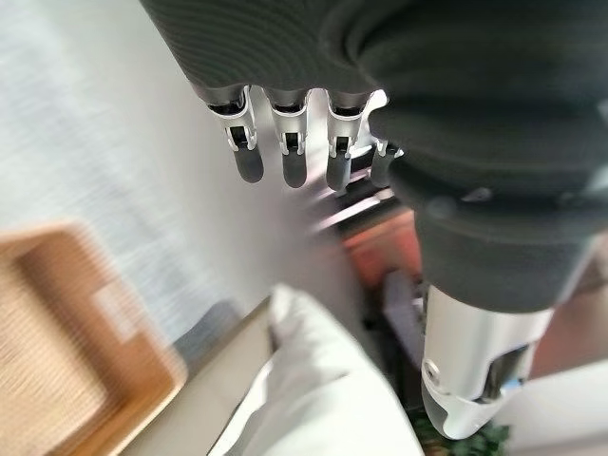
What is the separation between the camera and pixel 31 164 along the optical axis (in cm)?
59.6

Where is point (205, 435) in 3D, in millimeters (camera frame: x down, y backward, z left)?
(269, -415, 150)

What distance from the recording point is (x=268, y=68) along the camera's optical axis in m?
0.07

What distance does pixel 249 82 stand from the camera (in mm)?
81

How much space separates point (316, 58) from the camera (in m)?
0.07

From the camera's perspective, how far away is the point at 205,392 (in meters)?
0.46

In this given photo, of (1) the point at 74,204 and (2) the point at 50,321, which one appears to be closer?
(2) the point at 50,321

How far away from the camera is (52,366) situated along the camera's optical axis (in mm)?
383

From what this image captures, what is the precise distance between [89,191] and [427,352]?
835mm

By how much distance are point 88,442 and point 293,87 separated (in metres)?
0.47

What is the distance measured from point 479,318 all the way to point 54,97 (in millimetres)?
1004

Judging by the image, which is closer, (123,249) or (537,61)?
(537,61)

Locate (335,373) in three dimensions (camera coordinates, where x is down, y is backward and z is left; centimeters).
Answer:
(23.8, -54.3, -4.5)

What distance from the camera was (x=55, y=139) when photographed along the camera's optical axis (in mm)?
667

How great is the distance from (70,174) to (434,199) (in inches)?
33.36

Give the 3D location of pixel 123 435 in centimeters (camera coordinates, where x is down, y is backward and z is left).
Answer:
(22.6, -34.7, 22.3)

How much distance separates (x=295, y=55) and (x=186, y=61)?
3.1cm

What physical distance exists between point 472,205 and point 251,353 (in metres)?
0.61

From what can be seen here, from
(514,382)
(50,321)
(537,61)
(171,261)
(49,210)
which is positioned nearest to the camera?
(537,61)

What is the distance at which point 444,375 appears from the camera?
0.07 meters

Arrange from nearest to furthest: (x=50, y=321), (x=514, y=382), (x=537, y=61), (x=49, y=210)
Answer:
(x=537, y=61), (x=514, y=382), (x=50, y=321), (x=49, y=210)

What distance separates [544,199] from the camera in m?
0.05
